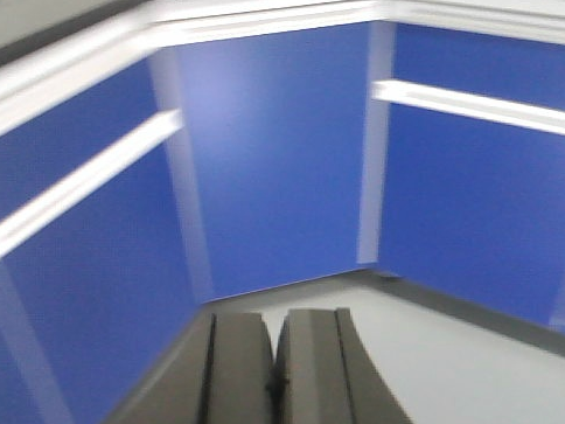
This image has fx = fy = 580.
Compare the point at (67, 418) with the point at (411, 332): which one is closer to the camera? The point at (67, 418).
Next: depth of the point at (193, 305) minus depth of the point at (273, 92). 23.9 cm.
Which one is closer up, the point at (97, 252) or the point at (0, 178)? The point at (0, 178).
